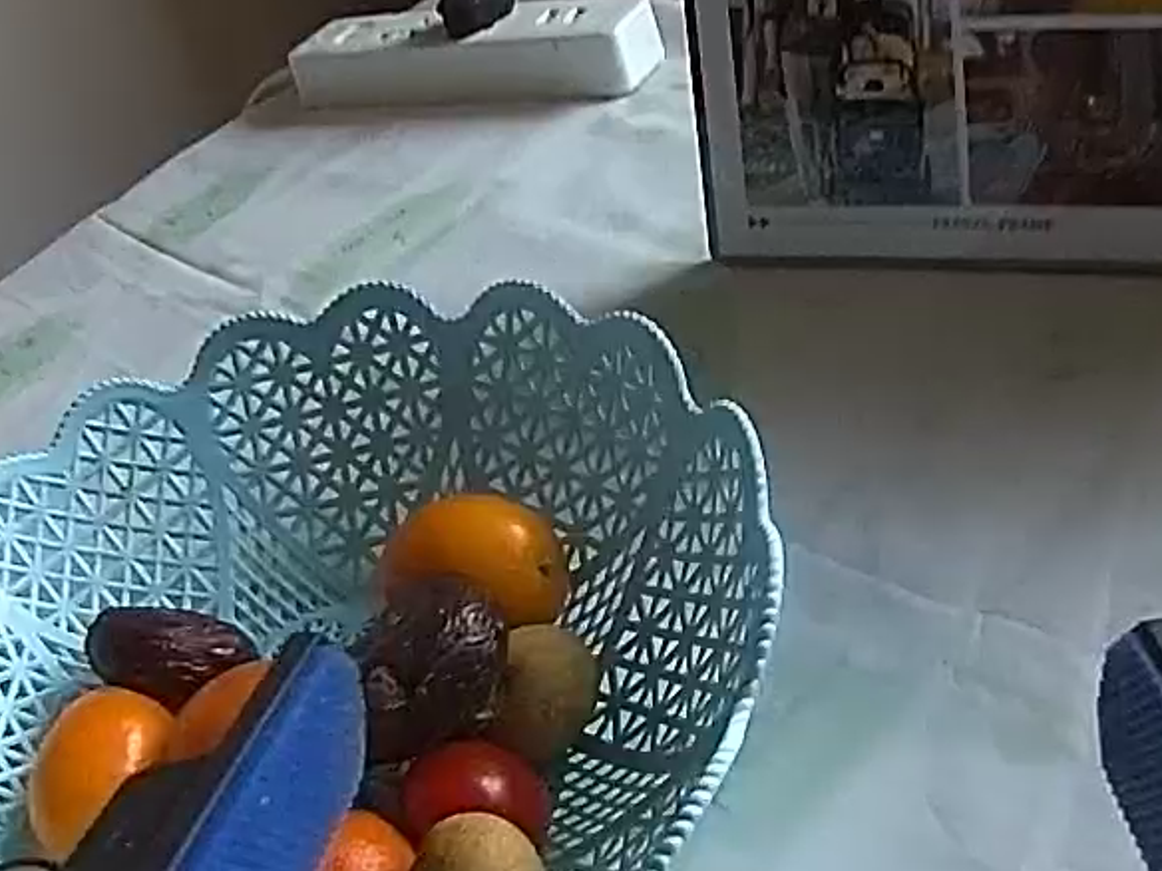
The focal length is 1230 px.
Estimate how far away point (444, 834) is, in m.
0.191
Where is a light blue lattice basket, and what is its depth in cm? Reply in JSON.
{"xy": [249, 496], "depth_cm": 30.3}
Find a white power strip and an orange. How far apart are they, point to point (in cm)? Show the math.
White power strip: pixel (560, 46), depth ≈ 50.9 cm
Orange: pixel (482, 539), depth ≈ 25.2 cm
Offset across the image ≈ 16.4 cm
Depth offset = 50.9 − 25.2 = 25.7 cm
Straight-line distance = √(offset across the image² + depth offset²) = √(16.4² + 25.7²) = 30.5 cm
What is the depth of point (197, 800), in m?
0.086
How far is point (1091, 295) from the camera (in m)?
0.341
